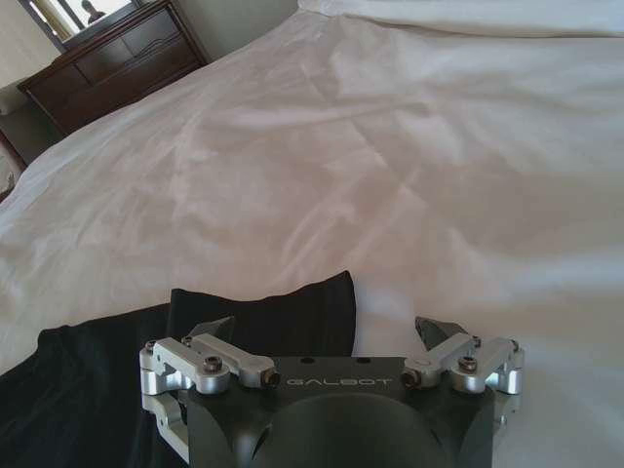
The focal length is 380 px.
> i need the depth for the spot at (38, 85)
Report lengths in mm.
2541mm
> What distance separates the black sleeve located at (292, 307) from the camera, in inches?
10in
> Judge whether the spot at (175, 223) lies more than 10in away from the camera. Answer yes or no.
yes
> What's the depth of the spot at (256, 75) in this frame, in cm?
76cm
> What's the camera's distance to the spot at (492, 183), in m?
0.28m
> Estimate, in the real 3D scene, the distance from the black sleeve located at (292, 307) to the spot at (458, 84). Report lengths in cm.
29cm
